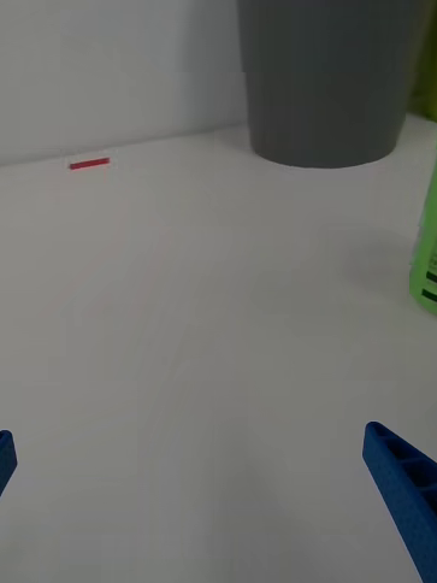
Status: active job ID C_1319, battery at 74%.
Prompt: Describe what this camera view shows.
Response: A white surface fills most of the view, with a dark gray container standing at the back and a small red strip toward the back left. Part of a bright green object with dark markings is cut off at the right edge. Blue gripper fingers show at the lower left and lower right.

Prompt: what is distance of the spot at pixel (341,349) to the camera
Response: 27.7 cm

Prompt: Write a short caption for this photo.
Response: Gripper's view of a mostly empty white surface

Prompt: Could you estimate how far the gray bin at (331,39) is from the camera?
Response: 40.5 cm

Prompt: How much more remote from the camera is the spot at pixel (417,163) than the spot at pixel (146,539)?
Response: 27.4 cm

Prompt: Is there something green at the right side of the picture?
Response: Yes, partly in view

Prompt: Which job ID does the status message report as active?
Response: The active job ID is C_1319.

